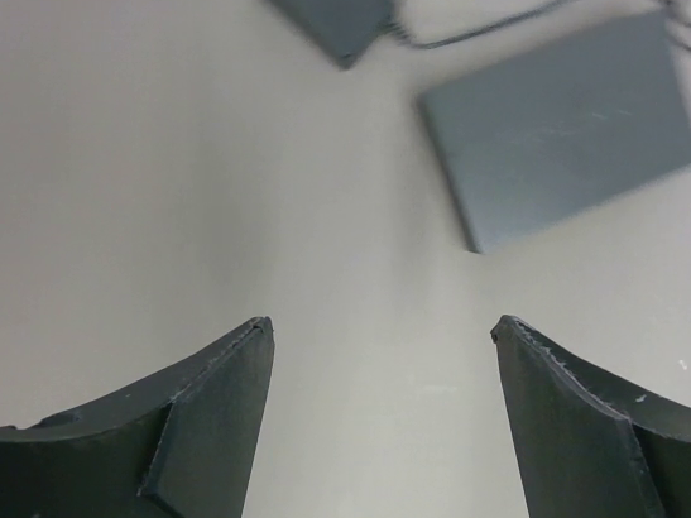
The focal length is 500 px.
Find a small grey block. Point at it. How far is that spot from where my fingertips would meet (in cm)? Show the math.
Where the fingertips would meet: at (383, 328), depth ≈ 14.9 cm
Small grey block: at (566, 125), depth ≈ 29.4 cm
Ahead = object depth - fingertip depth = 29.4 - 14.9 = 14.5 cm
Right of the fingertips ≈ 11.0 cm
Down from the fingertips ≈ -10.2 cm
Distance = √(ahead² + right² + down²) = √(14.5² + 11.0² + (-10.2)²) = 20.9 cm
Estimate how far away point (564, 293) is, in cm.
33.0
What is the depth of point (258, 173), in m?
0.294
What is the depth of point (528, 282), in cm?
32.6
